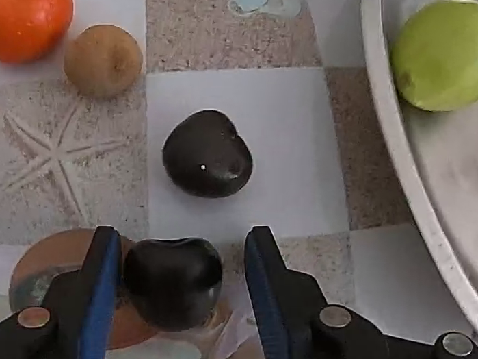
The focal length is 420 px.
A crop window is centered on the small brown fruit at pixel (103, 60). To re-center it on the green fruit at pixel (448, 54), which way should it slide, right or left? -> Right.
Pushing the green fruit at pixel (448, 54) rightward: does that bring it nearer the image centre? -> No.
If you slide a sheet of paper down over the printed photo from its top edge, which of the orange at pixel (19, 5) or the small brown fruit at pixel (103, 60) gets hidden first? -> The orange.
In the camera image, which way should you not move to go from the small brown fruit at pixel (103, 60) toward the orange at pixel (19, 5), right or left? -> Right.
